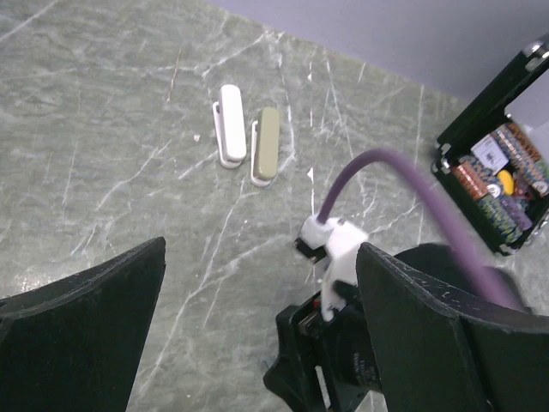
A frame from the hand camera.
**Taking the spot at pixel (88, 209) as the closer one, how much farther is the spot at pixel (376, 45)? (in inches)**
10.2 in

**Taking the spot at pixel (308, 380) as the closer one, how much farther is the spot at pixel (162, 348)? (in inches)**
3.7 in

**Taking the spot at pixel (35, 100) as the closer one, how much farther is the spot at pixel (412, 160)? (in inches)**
8.6 in

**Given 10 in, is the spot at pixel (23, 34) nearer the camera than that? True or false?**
false

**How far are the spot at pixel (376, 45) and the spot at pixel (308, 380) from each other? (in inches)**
23.9 in

